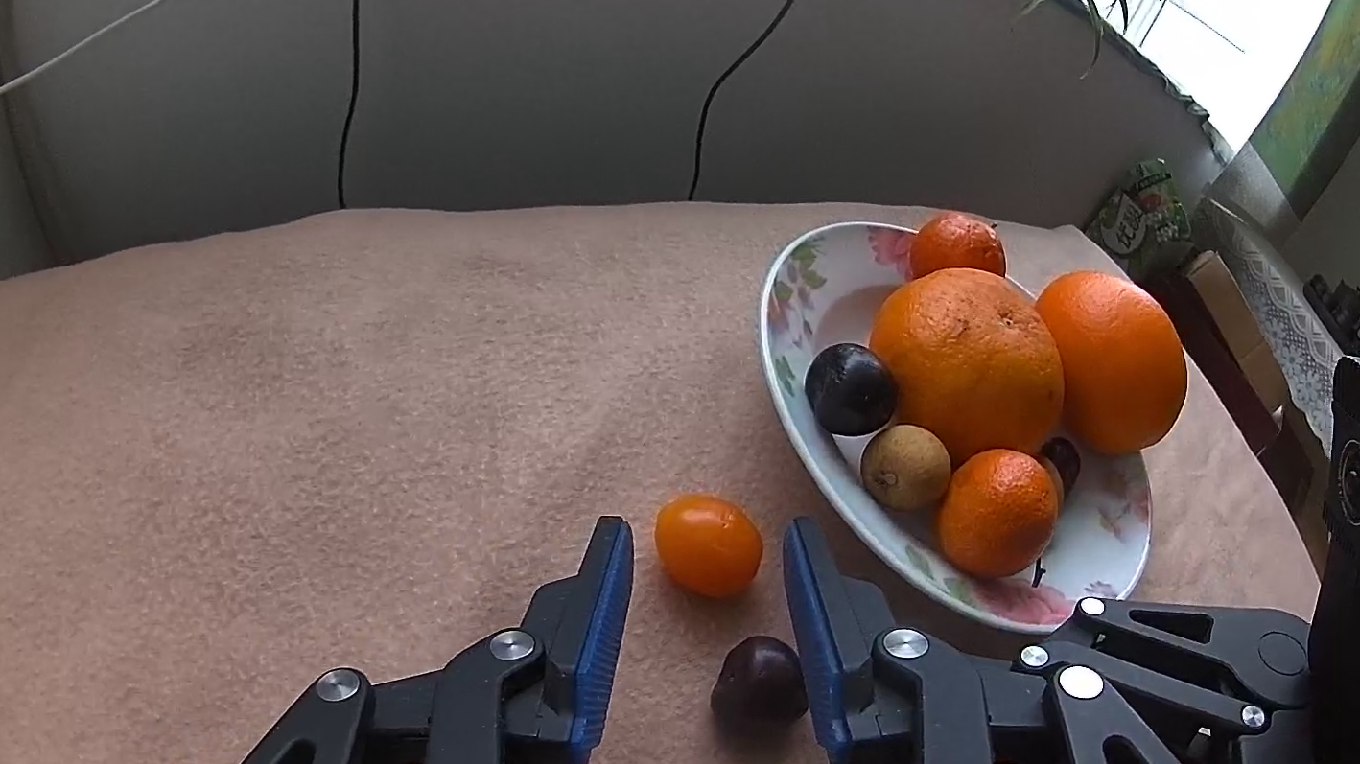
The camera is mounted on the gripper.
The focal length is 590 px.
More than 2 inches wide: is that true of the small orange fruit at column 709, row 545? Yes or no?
no
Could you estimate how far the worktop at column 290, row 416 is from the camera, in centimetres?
~14.1 centimetres
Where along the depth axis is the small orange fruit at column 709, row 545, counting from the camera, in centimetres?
~14.0 centimetres
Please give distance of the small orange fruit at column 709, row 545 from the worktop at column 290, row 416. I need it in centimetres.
~12.6 centimetres
